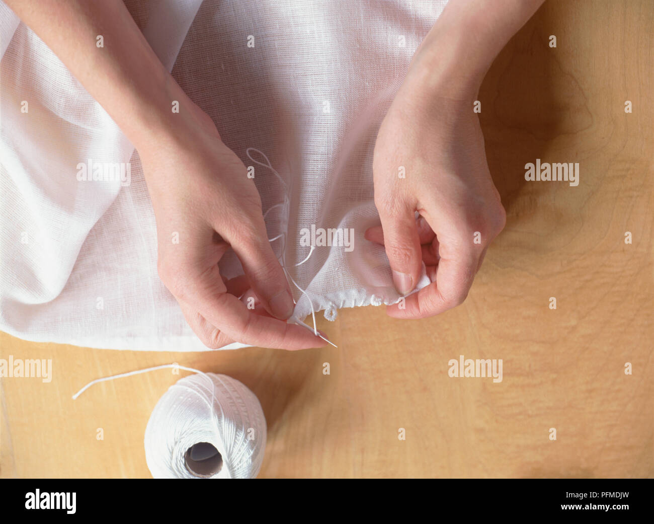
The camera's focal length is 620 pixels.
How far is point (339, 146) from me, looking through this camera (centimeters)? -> 31.0cm
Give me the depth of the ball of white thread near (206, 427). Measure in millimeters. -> 333mm
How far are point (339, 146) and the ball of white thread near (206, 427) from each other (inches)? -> 6.5in
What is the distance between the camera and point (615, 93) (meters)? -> 0.350m
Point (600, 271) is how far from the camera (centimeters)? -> 36.6cm
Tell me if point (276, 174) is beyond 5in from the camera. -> Yep
